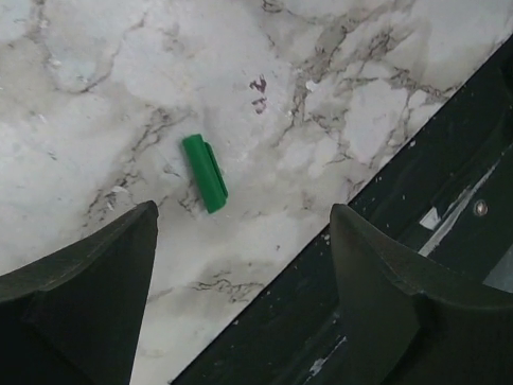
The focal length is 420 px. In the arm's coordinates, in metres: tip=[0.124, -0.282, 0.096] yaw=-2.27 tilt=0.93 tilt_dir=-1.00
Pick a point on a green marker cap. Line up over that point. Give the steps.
Green marker cap: pixel (198, 150)
Spot straight below the gripper: (192, 194)
Error right in the image ~ 0.001 m
Error up in the image ~ 0.024 m
Image right, in the arm's axes = (cos(yaw), sin(yaw)) = (cos(-2.27), sin(-2.27)) = (-0.644, -0.765)
Image up, in the arm's axes = (-sin(yaw), cos(yaw)) = (0.765, -0.644)
Move = error right * image right + error up * image up = 0.001 * (-0.644, -0.765) + 0.024 * (0.765, -0.644) = (0.018, -0.016) m
Goal = tip + move = (0.124, -0.282) + (0.018, -0.016) = (0.142, -0.298) m
Length of the move = sqrt(0.018**2 + (-0.016)**2) = 0.024 m
Lined up to begin with (within 0.02 m)? 0.024 >= 0.02, so no
